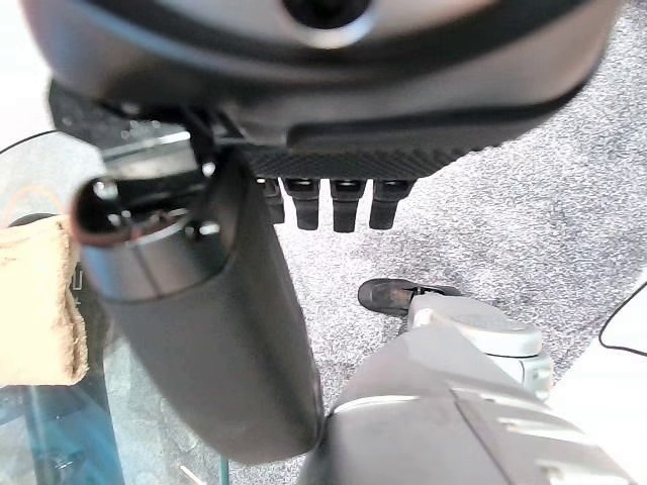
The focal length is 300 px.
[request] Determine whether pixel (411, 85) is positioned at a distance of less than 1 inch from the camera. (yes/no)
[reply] no
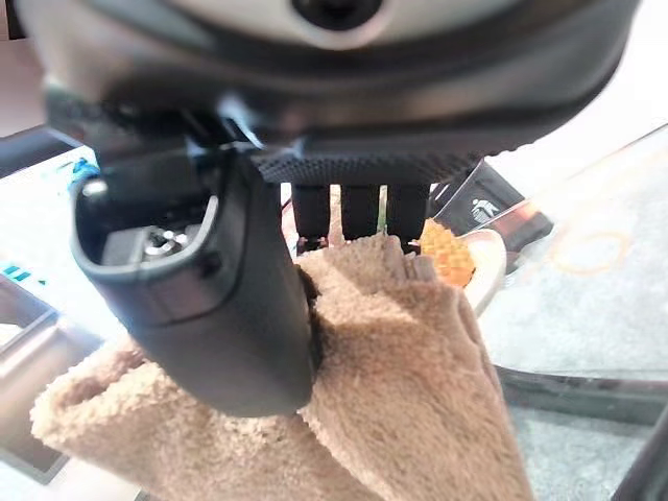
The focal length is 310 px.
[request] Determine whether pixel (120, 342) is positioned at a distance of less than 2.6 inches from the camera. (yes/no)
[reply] no
